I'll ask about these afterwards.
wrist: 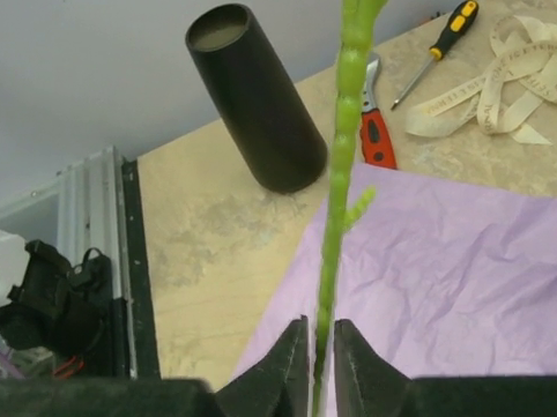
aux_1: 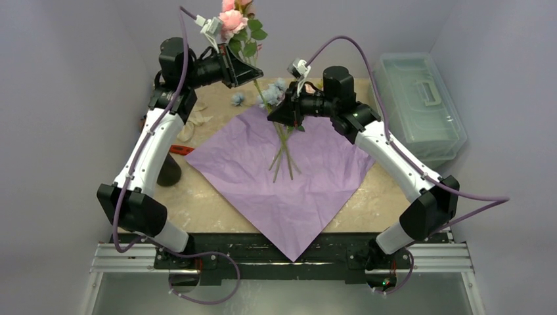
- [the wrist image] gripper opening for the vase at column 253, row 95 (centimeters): 8.2
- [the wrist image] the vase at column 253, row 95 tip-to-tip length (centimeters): 22.1
